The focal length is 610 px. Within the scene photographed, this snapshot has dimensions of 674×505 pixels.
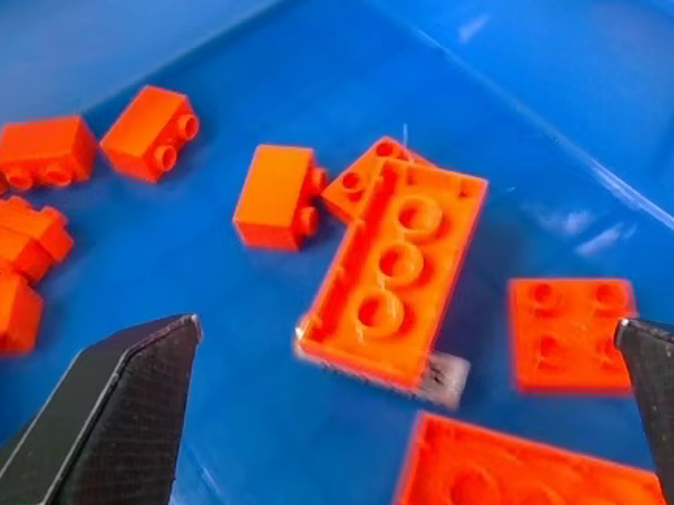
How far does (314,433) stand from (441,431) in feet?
0.12

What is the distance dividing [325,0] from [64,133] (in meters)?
0.12

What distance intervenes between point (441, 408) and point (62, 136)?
0.16m

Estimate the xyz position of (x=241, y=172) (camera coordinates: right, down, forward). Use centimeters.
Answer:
(-3.3, -2.8, 21.4)

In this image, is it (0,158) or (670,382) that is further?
(0,158)

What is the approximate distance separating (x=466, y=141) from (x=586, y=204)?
1.76 inches

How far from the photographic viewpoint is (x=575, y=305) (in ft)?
0.55

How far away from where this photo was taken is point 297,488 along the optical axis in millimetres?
151

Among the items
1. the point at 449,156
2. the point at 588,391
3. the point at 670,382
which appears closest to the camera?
the point at 670,382

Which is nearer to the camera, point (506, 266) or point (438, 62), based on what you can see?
point (506, 266)

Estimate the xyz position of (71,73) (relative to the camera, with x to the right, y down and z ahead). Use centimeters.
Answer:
(-10.1, -6.8, 23.1)

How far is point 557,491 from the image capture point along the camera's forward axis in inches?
5.22

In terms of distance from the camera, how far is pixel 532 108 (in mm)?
210

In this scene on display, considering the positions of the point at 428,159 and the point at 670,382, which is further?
the point at 428,159

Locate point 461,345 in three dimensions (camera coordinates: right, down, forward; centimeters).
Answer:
(3.5, 2.6, 17.0)

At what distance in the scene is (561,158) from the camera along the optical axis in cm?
20.2

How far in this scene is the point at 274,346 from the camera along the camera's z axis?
0.17m

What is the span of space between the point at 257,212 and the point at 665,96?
117 mm

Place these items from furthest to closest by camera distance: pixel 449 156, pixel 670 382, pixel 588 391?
pixel 449 156, pixel 588 391, pixel 670 382

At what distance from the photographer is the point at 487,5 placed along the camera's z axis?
20.3 cm

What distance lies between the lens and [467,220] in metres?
0.17

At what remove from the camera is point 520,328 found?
6.58 inches
